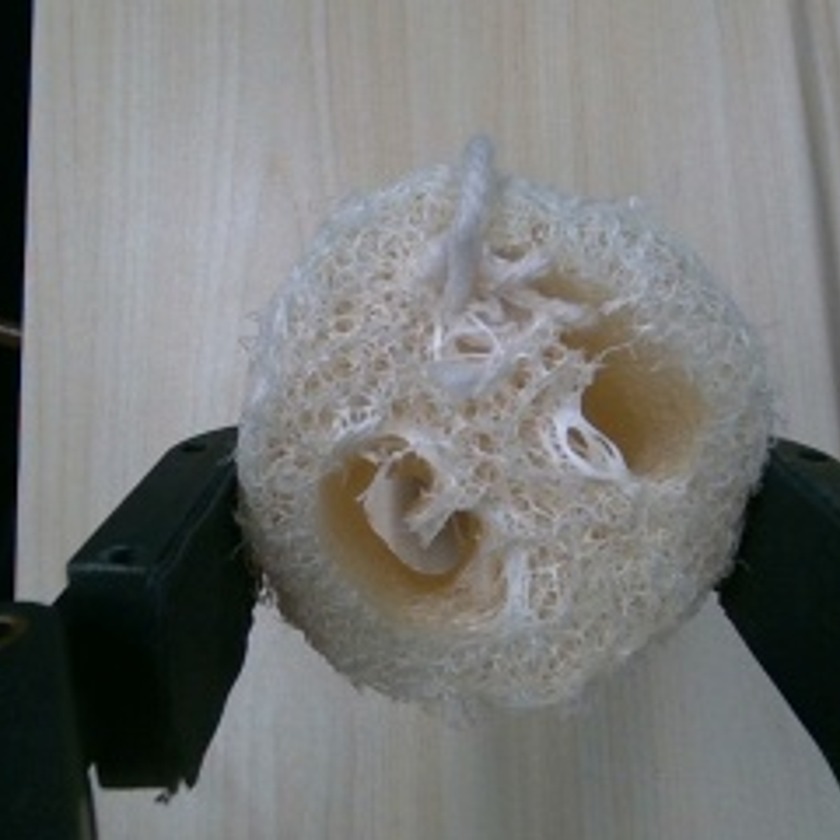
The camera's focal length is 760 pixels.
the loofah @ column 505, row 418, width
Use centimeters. 4.9 cm
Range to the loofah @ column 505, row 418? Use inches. 2.8 in
